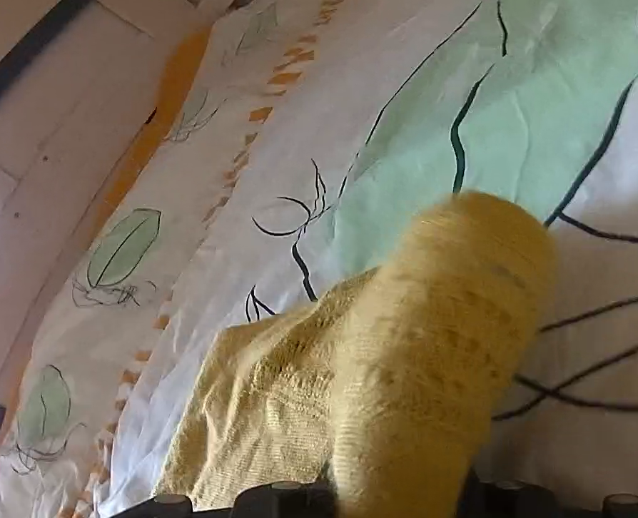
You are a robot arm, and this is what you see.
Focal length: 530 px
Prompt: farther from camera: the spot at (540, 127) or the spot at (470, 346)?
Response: The spot at (540, 127)

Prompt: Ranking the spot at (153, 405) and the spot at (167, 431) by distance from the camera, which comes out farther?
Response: The spot at (153, 405)

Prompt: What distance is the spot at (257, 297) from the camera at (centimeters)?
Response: 33.6 cm

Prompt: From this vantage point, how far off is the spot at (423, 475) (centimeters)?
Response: 8.9 cm

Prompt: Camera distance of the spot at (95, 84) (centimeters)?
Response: 107.0 cm

